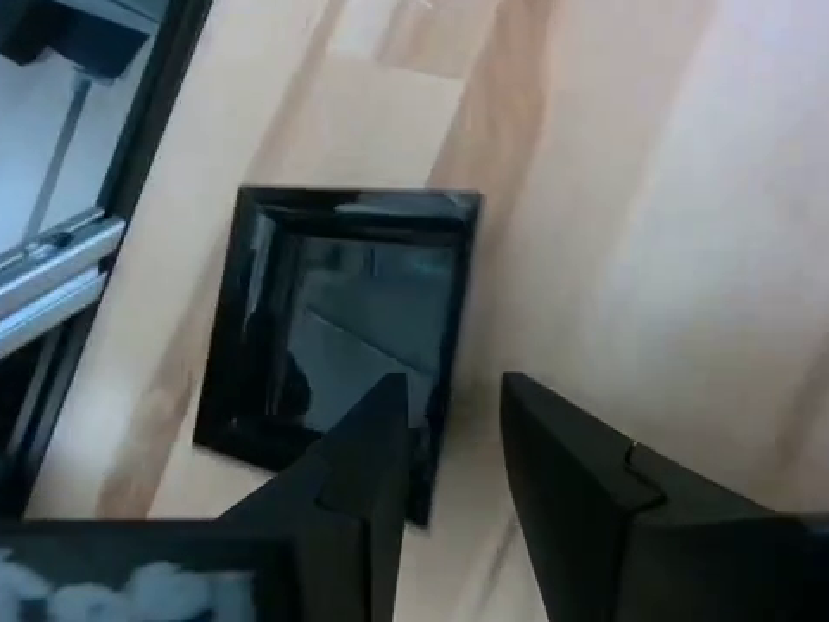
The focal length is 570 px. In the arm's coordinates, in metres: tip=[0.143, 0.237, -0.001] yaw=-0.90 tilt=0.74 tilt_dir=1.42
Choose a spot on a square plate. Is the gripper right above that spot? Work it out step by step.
Square plate: pixel (322, 337)
Where the gripper would land: (481, 404)
Offset right in the image ≈ -0.035 m
Offset up in the image ≈ 0.015 m
Image right, in the arm's axes = (cos(yaw), sin(yaw)) = (cos(-0.90), sin(-0.90)) = (0.622, -0.783)
Image up, in the arm's axes = (-sin(yaw), cos(yaw)) = (0.783, 0.622)
Move = offset right × image right + offset up × image up = -0.035 × (0.622, -0.783) + 0.015 × (0.783, 0.622) = (-0.010, 0.037) m
New position = tip + move = (0.143, 0.237) + (-0.010, 0.037) = (0.133, 0.274) m
Distance to move = √((-0.010)² + 0.037²) = 0.038 m
Lined up (within 0.02 m)? 0.038 ≥ 0.02, so no
